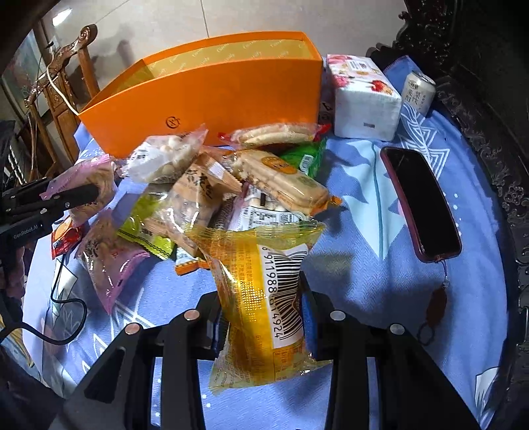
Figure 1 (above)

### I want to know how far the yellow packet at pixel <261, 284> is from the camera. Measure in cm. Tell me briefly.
Somewhere near 8.7 cm.

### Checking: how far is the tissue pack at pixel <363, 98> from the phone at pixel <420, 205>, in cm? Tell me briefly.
Approximately 14.1 cm.

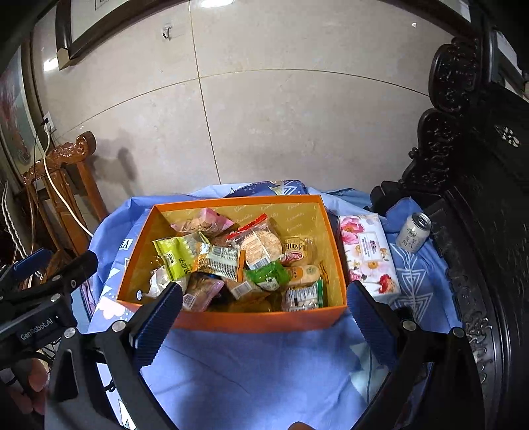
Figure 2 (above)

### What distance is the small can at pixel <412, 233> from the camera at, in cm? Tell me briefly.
Close to 34.8 cm.

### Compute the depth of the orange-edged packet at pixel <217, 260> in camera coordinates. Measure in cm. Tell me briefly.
About 31.3 cm.

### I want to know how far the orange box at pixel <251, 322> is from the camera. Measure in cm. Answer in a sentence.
The depth is 25.2 cm.

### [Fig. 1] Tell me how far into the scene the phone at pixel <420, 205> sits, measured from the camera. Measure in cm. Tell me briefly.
Depth: 18.6 cm.

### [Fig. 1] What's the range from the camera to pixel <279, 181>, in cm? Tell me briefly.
15.7 cm from the camera.

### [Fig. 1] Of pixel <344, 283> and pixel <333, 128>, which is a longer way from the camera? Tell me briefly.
pixel <333, 128>

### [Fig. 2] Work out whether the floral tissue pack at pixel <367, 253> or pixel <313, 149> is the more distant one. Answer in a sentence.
Pixel <313, 149> sits farther back.

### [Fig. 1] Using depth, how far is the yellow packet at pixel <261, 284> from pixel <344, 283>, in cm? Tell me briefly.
roughly 10.6 cm

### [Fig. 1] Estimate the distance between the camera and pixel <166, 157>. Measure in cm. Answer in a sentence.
The camera is 16.4 cm from pixel <166, 157>.

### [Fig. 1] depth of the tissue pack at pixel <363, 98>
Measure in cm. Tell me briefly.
Depth: 18.7 cm.

